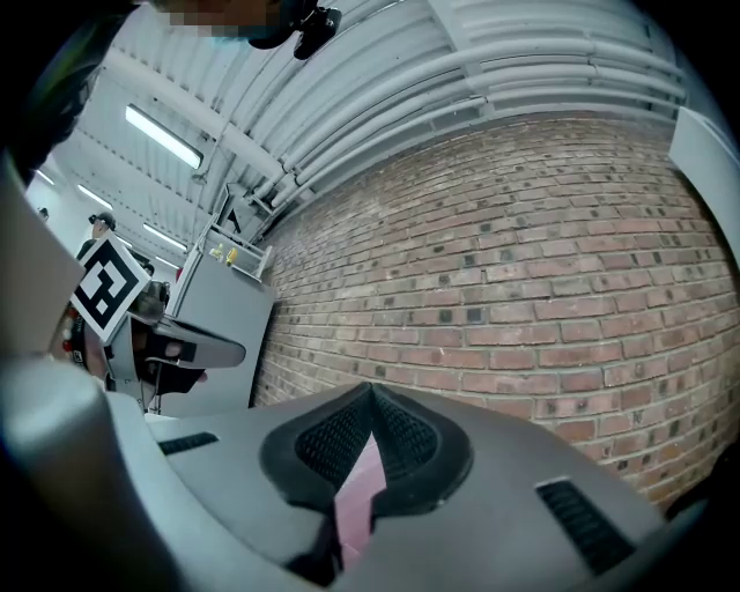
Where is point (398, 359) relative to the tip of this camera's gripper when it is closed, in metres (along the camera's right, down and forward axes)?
(0.086, 0.144, 0.401)

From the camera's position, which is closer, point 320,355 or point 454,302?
point 454,302

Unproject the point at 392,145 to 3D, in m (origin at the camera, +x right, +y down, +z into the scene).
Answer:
(0.149, -1.084, 1.039)

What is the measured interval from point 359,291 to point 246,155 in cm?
191.6

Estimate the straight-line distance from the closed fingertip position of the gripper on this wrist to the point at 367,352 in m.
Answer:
0.494

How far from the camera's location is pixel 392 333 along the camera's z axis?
1.811ft

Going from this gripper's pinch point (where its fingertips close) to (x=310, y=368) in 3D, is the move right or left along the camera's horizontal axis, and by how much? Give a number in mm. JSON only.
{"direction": "left", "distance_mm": 261}

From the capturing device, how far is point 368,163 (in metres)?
1.189

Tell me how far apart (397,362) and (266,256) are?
4.975 feet

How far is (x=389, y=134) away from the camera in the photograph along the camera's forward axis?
90.6 cm

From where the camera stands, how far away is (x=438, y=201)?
25.96 inches

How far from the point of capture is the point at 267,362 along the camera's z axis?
0.932m

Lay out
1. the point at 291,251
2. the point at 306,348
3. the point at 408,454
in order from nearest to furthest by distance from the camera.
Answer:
the point at 408,454
the point at 306,348
the point at 291,251

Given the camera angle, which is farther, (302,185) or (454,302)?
(302,185)

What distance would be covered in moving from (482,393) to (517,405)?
88mm

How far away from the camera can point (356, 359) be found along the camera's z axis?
59.2 cm

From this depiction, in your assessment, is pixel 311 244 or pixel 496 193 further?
pixel 311 244

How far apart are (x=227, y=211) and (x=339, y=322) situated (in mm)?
2425

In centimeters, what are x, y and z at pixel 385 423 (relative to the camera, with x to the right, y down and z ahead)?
(0.8, 7.4, 8.6)

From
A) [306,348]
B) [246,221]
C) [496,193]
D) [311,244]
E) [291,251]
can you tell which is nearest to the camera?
[496,193]

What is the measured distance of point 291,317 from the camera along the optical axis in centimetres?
94.6

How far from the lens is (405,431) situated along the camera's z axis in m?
0.072

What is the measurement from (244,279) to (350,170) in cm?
115.1

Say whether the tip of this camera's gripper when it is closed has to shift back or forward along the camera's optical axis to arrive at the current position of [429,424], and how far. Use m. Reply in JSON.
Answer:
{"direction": "back", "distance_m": 0.047}

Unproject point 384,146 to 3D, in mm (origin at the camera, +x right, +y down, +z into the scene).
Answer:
(91, -1087, 1056)

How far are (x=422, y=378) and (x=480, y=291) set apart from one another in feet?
0.955

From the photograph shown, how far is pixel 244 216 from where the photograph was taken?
5.828 feet
